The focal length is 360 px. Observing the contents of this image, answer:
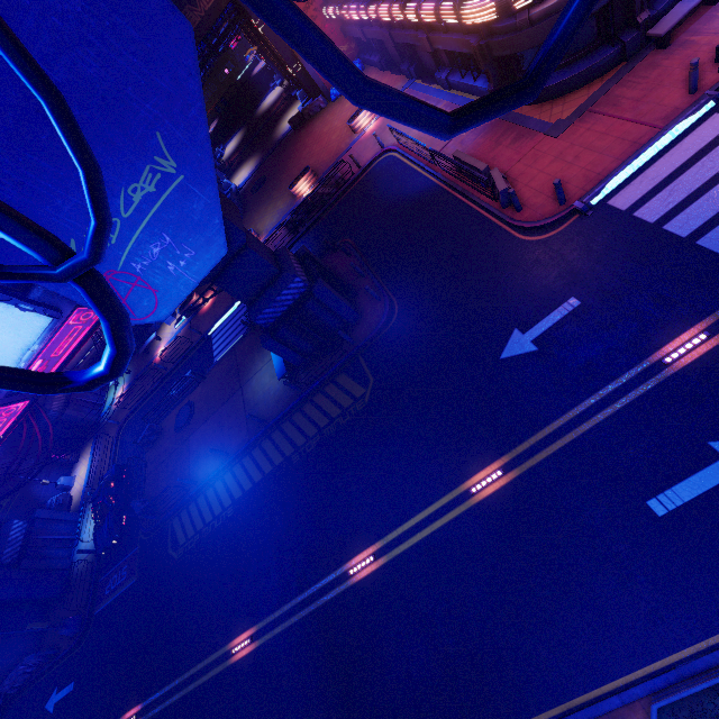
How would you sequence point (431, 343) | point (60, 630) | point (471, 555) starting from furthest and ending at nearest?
point (60, 630) > point (431, 343) > point (471, 555)

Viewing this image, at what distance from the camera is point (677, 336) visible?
372 inches

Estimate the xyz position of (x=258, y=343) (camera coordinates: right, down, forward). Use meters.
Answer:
(-6.11, -0.99, 21.83)

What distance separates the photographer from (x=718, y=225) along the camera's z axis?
9.95 metres

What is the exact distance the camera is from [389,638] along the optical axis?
10617mm

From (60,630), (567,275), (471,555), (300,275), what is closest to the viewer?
(471,555)

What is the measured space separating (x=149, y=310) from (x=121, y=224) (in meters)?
2.66

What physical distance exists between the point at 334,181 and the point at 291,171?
8824 mm

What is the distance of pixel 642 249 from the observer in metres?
10.9

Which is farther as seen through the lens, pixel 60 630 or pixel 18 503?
pixel 18 503

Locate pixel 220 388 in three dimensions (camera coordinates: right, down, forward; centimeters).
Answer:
(-862, 178, 2234)

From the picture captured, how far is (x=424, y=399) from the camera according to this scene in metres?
13.3

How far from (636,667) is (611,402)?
5.80 metres

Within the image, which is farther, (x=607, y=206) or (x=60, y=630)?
(x=60, y=630)

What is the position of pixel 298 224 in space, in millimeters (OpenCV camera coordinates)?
(-4157, -9190, 24406)

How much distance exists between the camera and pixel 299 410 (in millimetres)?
17297

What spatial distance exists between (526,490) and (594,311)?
227 inches

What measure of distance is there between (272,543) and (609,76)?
23035 millimetres

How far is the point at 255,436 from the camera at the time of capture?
18.2 meters

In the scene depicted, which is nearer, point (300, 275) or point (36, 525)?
point (300, 275)

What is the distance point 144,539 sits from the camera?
20.8 meters

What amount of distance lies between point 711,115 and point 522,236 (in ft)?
20.3

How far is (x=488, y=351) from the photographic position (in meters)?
12.6
